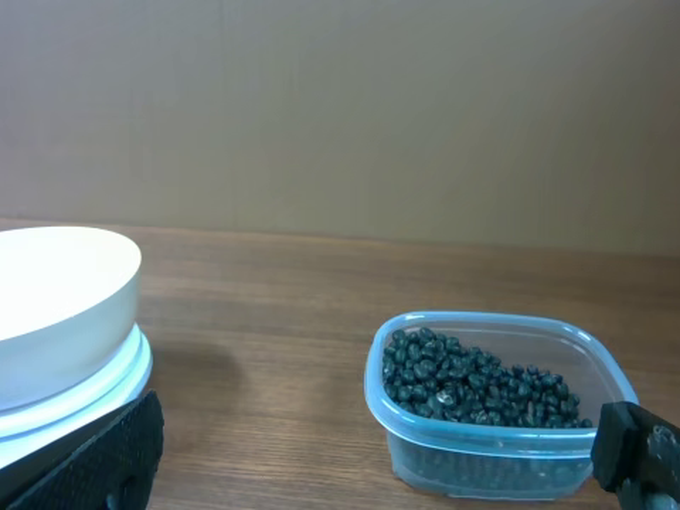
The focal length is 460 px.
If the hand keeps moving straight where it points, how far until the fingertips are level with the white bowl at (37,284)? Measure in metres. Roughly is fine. Approx. 0.25 metres.
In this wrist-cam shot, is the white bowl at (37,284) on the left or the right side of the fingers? Left.
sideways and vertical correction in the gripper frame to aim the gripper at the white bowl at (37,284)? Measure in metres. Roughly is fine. Left: 0.28 metres, then down: 0.10 metres.
